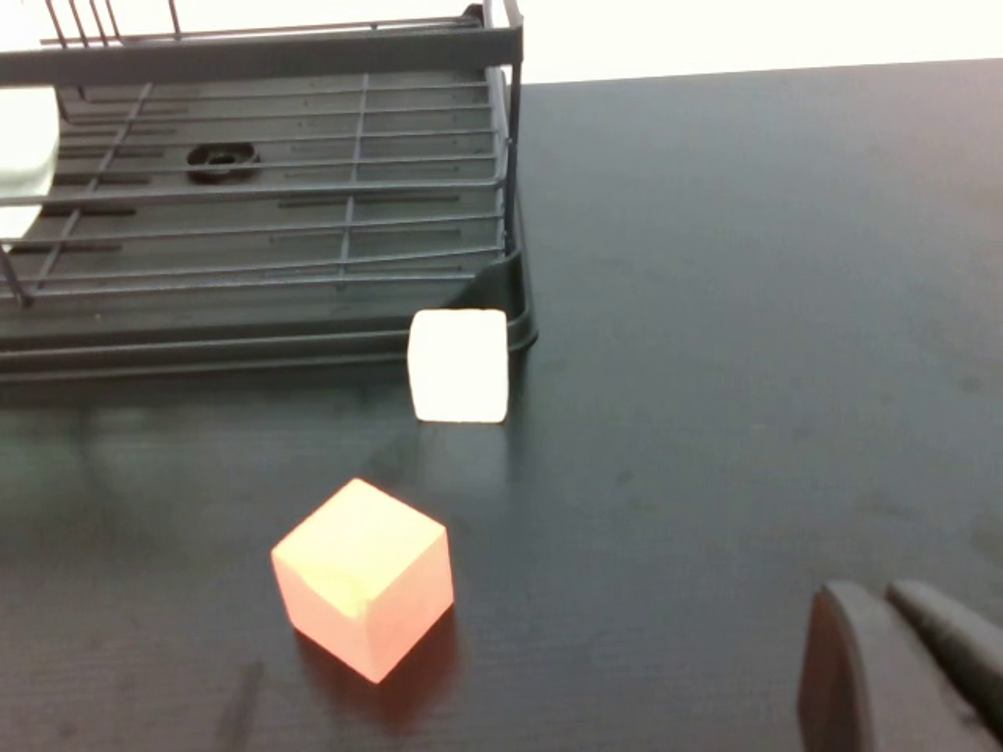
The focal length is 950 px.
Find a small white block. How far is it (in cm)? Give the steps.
Location: (458, 348)
Opposite edges: (458, 310), (458, 422)
Size in pixels = 422 - 310 = 112 px
Physical size ≈ 4.4 cm
Depth = focal length · physical size / size in pixels = 950 · 4.4 / 112 = 37.3 cm
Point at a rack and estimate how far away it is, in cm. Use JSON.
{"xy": [210, 155], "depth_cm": 52.3}
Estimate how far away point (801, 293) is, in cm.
44.0
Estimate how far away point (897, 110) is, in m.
0.582
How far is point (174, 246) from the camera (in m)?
0.455
